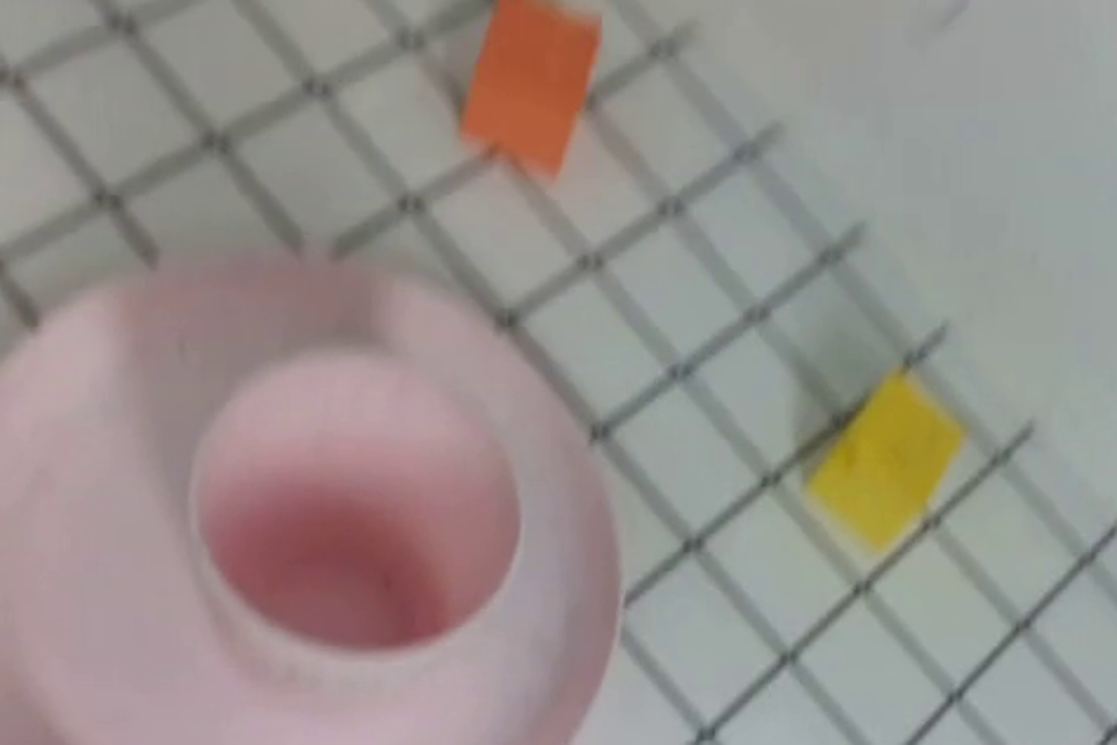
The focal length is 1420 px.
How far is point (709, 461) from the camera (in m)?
0.499
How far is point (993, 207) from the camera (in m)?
0.522
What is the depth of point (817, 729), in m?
0.467
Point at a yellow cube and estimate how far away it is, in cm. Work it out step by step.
Position in the image: (885, 464)
Edges: (845, 519), (937, 404)
Size in the image = sqrt((937 - 845)**2 + (519 - 404)**2) = 147 px
True size ~ 5.1 cm
Distance = focal length * true size / size in the image = 1420 * 5.1 / 147 = 49.3 cm
